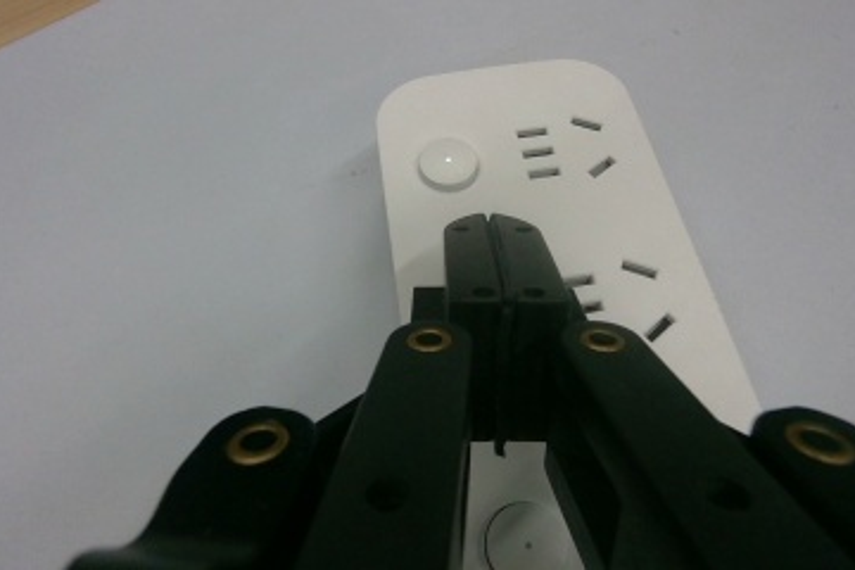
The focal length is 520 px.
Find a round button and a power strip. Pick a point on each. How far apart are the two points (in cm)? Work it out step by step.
Round button: pixel (447, 165), depth: about 12.8 cm
Power strip: pixel (647, 203), depth: about 12.3 cm
Offset in the image plane: about 4.9 cm
Depth offset = 12.8 - 12.3 = 0.5 cm
Distance = sqrt(offset in the image plane^2 + depth offset^2) = sqrt(4.9^2 + 0.5^2) = 4.9 cm
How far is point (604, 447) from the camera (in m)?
0.062
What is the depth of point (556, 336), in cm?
7.9
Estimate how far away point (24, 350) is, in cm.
14.1
